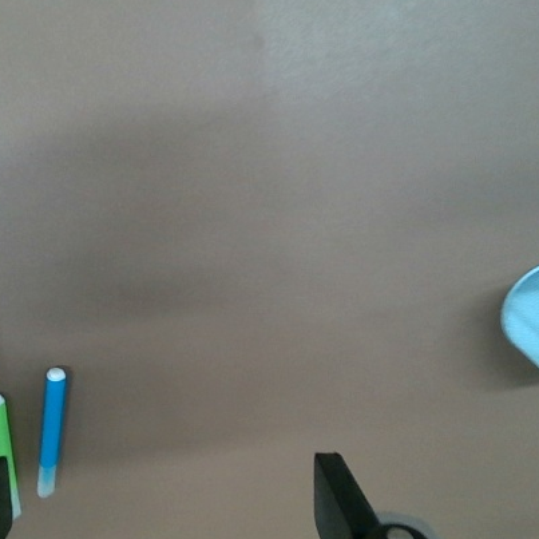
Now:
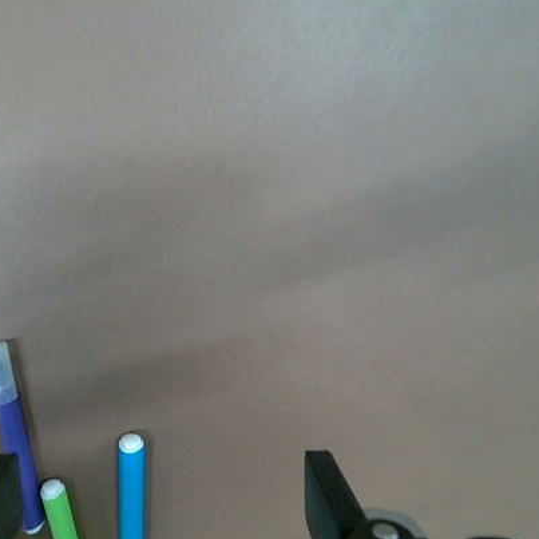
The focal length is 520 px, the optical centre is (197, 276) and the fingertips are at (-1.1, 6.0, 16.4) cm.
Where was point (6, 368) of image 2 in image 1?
out of view
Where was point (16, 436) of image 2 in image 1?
out of view
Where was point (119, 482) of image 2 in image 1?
[45, 401]
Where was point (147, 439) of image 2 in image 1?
[70, 372]
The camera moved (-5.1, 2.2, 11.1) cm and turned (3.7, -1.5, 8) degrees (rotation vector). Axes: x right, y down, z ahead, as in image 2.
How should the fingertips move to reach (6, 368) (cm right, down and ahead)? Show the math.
In image 1: out of view, so can't triangulate
Depth ~ 30.7 cm
Right of the camera = (x - centre x) * depth / focal length = (6 - 197) * 30.7 / 520 = -11.3 cm
Down from the camera = (y - centre y) * depth / focal length = (368 - 276) * 30.7 / 520 = 5.4 cm
Offset = (right, down, depth) - fingertips = (-11.3, 5.4, 30.7) - (-1.1, 6.0, 16.4) = (-10.2, -0.6, 14.3) cm
Between the fingers? no
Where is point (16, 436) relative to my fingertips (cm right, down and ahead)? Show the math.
In image 1: out of view, so can't triangulate
Depth ~ 31.5 cm
Right of the camera = (x - centre x) * depth / focal length = (16 - 197) * 31.5 / 520 = -11.0 cm
Down from the camera = (y - centre y) * depth / focal length = (436 - 276) * 31.5 / 520 = 9.7 cm
Offset = (right, down, depth) - fingertips = (-11.0, 9.7, 31.5) - (-1.1, 6.0, 16.4) = (-9.9, 3.7, 15.1) cm
Between the fingers? no
